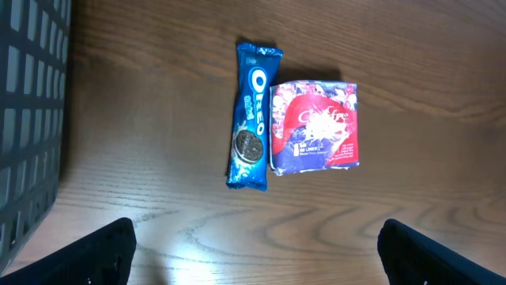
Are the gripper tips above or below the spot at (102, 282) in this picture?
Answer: above
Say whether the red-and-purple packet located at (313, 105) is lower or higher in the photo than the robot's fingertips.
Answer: higher
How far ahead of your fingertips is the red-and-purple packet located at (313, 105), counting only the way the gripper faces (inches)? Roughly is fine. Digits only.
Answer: 10
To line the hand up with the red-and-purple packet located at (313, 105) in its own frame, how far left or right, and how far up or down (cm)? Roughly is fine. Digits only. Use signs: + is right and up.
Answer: [8, -3]
